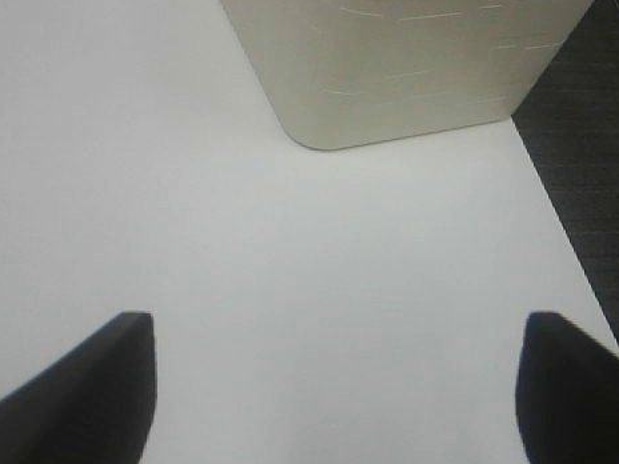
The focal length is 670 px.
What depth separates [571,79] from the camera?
170.7 centimetres

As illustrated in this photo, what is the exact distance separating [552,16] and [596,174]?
120.5 cm

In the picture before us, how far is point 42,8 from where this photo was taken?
513mm

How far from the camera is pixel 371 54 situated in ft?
1.288

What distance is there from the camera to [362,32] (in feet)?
1.229

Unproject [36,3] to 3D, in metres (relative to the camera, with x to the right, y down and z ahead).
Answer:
(-0.209, -0.176, 0.516)

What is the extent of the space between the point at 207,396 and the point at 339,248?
0.411ft

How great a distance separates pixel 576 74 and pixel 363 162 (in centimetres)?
146.3

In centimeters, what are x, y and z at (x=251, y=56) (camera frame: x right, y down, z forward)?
(-4.5, -13.5, 50.7)

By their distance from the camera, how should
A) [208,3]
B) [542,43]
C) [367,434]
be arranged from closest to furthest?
1. [367,434]
2. [542,43]
3. [208,3]

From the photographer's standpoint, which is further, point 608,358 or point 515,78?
point 515,78

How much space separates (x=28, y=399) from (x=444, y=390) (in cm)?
32.8

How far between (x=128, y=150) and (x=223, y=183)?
2.62 inches

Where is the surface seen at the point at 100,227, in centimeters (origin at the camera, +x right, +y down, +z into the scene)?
(-12.5, -0.3, 41.0)

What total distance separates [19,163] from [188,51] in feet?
0.512

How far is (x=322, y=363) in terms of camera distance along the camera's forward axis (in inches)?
15.14

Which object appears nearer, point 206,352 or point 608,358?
point 608,358

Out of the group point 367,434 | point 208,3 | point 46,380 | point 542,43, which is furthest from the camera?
point 208,3

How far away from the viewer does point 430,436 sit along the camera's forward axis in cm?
37.2

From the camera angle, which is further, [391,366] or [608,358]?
[391,366]

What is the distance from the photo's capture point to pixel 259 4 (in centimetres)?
45.2

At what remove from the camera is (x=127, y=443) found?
0.108 metres

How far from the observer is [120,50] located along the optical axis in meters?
0.500
